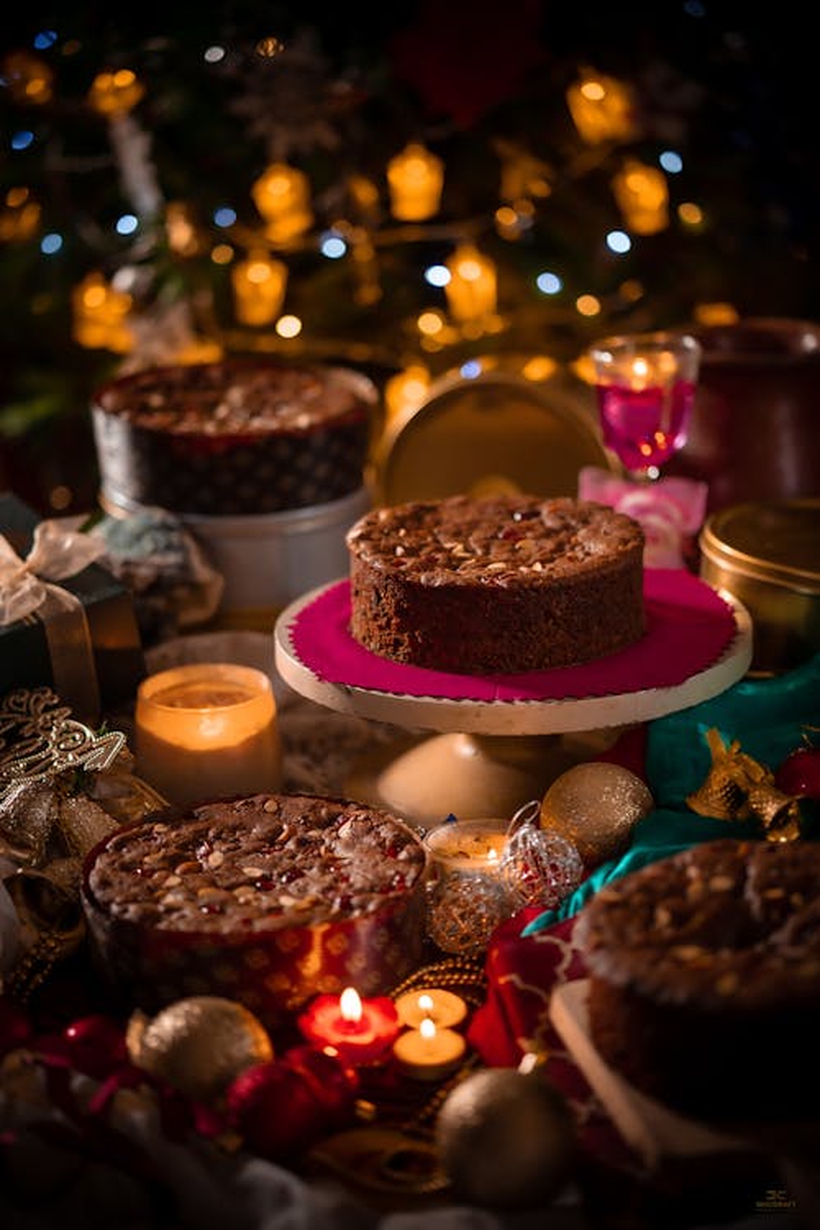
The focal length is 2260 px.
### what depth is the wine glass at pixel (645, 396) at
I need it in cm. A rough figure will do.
145 cm

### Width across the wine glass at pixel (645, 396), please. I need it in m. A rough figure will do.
0.06 m

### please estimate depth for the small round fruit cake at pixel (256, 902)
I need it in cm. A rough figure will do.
117 cm

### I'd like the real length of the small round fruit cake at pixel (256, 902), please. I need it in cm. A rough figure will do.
18 cm

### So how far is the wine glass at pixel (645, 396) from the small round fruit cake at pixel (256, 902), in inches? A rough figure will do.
18 in

